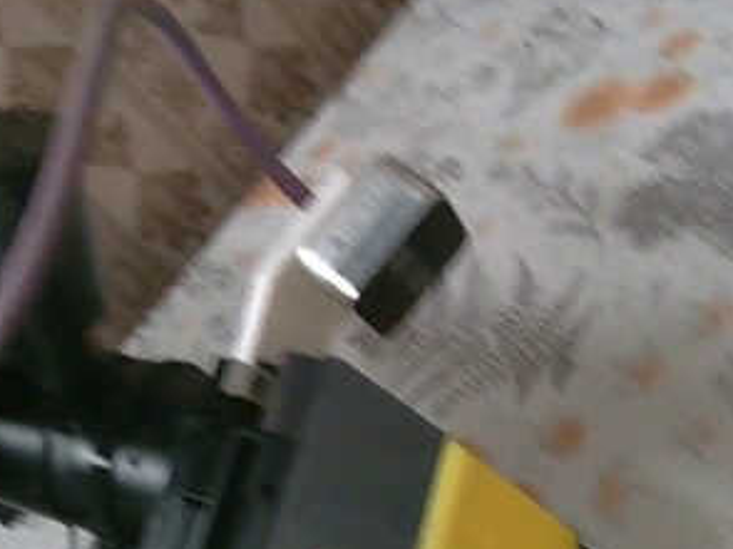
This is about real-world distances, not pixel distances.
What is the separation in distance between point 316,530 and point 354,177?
4.40 inches

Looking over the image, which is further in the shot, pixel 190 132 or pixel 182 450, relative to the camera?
pixel 190 132

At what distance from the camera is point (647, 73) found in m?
0.544

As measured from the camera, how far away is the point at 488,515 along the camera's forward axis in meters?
0.203

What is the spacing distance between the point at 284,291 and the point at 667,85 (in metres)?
0.327

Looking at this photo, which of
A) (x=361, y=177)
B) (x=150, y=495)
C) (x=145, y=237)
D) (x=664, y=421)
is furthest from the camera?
(x=145, y=237)

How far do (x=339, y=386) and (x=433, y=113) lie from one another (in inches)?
18.47

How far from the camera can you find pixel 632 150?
507mm

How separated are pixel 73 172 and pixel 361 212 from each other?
0.262 ft

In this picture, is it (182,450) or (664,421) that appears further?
(664,421)

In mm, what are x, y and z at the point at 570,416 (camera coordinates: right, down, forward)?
(86, 60, 415)

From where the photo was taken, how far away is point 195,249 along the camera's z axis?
810 millimetres

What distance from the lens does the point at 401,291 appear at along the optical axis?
0.289m

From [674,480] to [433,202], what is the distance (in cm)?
16.3

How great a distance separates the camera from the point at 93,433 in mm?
270

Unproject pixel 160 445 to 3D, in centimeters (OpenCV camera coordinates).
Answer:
(-5.6, 4.7, 26.1)

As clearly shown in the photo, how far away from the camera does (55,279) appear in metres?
0.263

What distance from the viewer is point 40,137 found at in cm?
26.6

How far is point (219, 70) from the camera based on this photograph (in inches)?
31.36

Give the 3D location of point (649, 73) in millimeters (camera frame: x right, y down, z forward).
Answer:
(155, -110, 543)

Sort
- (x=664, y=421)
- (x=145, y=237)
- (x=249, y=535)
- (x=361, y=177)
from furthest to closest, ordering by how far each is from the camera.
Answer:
(x=145, y=237), (x=664, y=421), (x=361, y=177), (x=249, y=535)

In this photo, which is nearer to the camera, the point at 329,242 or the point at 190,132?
the point at 329,242

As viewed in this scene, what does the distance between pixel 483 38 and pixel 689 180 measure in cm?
26.2
